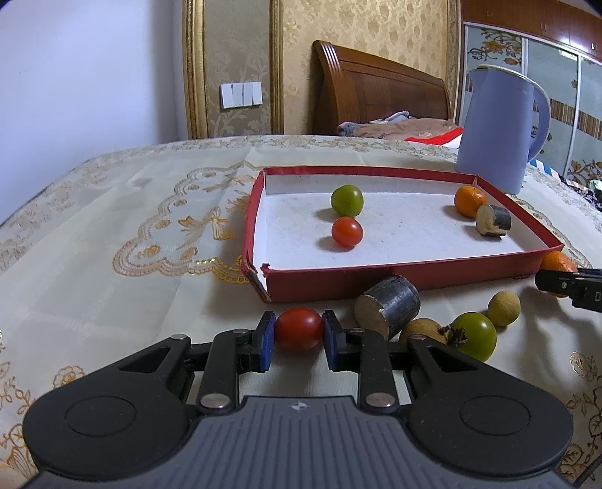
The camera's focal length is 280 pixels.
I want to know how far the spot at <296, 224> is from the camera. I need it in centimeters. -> 28.1 centimeters, roughly.
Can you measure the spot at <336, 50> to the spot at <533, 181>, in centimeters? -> That's roughly 104.1 centimeters.
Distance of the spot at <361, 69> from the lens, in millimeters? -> Estimated at 1213 millimeters.
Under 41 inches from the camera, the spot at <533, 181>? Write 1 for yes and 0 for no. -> 1
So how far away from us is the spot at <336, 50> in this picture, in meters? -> Close to 1.073 meters.
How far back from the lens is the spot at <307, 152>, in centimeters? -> The spot at <307, 152> sits about 50.6 centimeters away.
